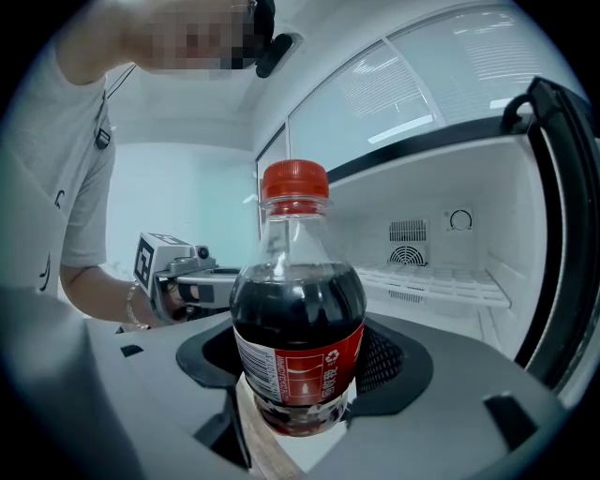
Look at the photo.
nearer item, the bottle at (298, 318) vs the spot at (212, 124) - The bottle at (298, 318)
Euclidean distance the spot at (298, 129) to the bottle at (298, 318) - 144.4cm
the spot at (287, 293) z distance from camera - 6.0cm
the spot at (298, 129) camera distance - 108.2cm
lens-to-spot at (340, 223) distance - 44.1cm
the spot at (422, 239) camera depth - 25.7cm
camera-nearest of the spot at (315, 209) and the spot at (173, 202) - The spot at (315, 209)
